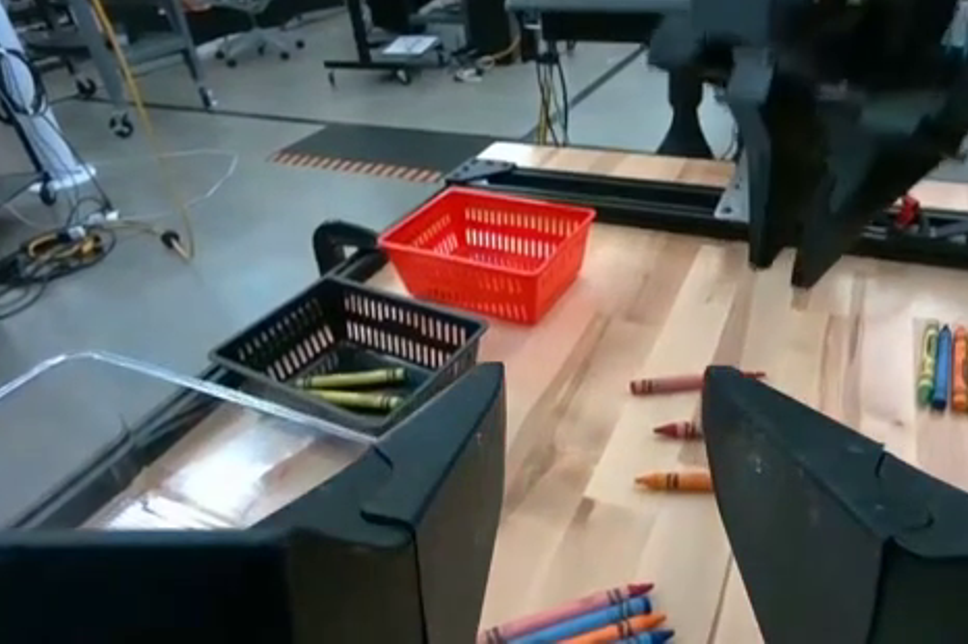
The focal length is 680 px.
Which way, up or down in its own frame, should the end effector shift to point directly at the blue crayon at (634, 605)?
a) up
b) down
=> b
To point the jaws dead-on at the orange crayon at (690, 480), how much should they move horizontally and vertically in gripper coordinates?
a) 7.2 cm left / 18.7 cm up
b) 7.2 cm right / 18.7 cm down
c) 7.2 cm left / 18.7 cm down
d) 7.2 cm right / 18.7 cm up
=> b
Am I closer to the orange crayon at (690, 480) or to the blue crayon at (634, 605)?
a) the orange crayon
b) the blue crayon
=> b
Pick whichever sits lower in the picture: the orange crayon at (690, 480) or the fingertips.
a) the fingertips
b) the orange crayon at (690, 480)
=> b
